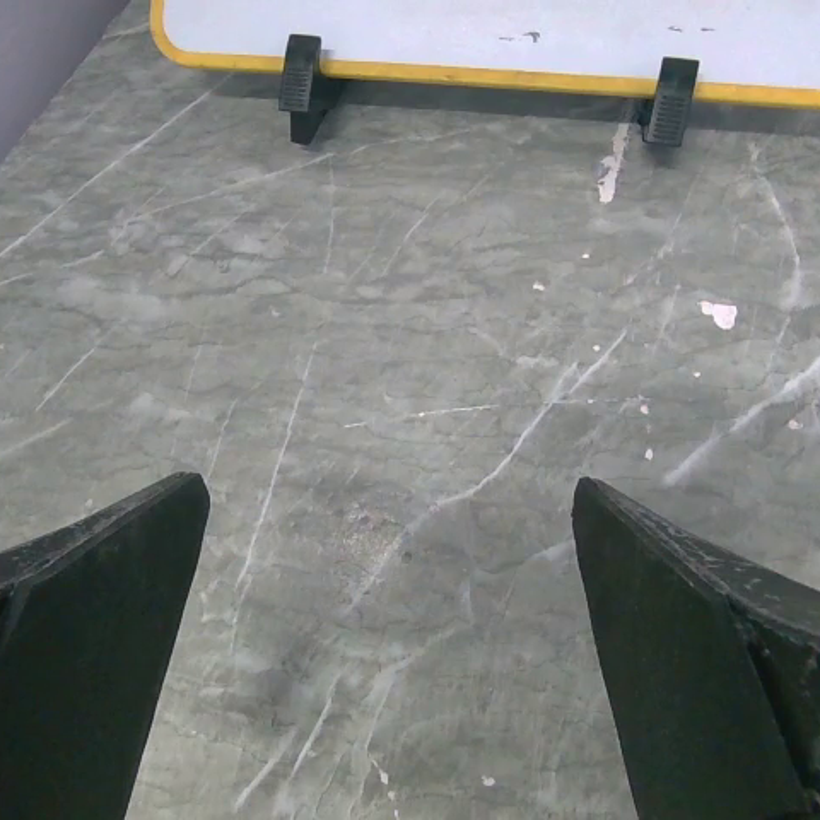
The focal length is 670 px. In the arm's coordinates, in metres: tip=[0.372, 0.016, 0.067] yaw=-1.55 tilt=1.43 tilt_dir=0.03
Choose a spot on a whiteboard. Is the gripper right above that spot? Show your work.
Whiteboard: pixel (527, 38)
Going straight down, the gripper lands at: (435, 578)
Gap right in the picture ~ 0.041 m
Gap up in the picture ~ 0.201 m
Picture right, in the arm's axes = (cos(yaw), sin(yaw)) = (cos(-1.55), sin(-1.55)) = (0.021, -1.000)
Picture up, in the arm's axes = (-sin(yaw), cos(yaw)) = (1.000, 0.021)
Move = gap right * picture right + gap up * picture up = 0.041 * (0.021, -1.000) + 0.201 * (1.000, 0.021) = (0.202, -0.037) m
Goal = tip + move = (0.372, 0.016) + (0.202, -0.037) = (0.574, -0.021) m
Length of the move = sqrt(0.202**2 + (-0.037)**2) = 0.205 m
Lined up (within 0.02 m)? 0.205 >= 0.02, so no
